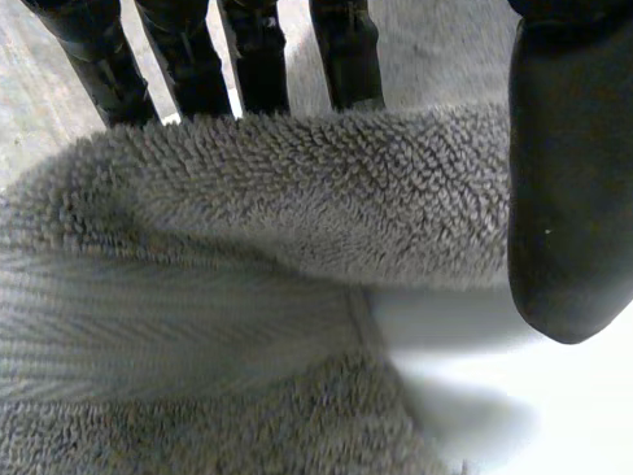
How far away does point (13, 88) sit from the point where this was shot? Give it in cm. Depth: 56.4 centimetres.
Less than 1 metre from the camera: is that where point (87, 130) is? Yes.
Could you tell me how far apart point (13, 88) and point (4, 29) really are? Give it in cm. About 5.9 centimetres.
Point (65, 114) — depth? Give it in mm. Approximately 599 millimetres.
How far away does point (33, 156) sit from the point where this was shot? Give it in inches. It's roughly 23.1 inches from the lens.
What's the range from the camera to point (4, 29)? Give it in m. Maybe 0.551 metres.
